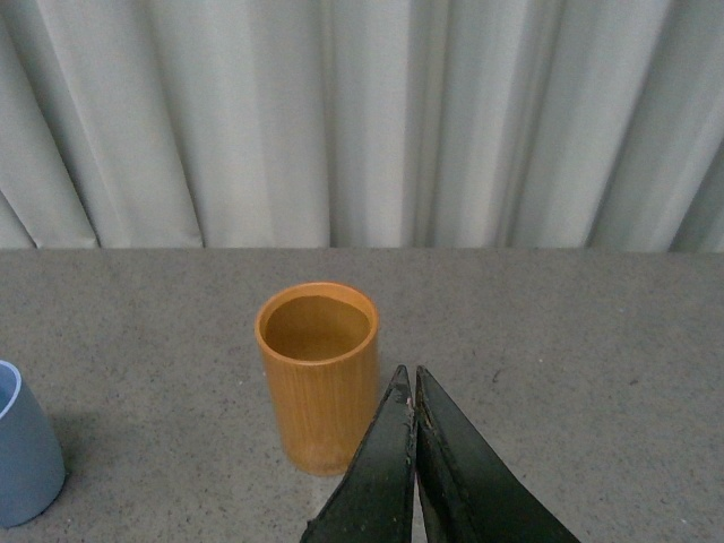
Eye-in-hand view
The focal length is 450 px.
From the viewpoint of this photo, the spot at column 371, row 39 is 0.47 meters away.
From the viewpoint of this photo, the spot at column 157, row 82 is 0.49 meters away.
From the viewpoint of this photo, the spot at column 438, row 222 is 0.64 meters away.
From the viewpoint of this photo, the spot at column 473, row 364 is 0.44 meters away.
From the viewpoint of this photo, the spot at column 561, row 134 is 0.56 meters away.
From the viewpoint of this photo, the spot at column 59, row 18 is 0.43 meters away.
